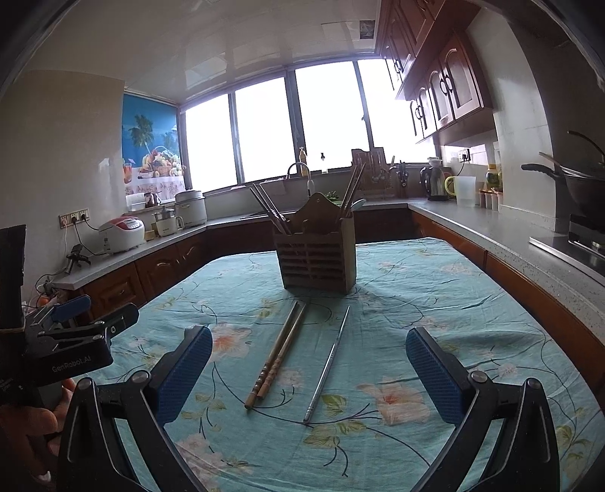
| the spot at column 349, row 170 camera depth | 1.84 m |
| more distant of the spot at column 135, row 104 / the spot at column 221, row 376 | the spot at column 135, row 104 |
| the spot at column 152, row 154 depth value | 1.65 m |
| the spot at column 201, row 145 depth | 2.06 m |
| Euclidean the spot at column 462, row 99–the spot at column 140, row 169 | 2.31 m |
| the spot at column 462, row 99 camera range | 0.71 m |
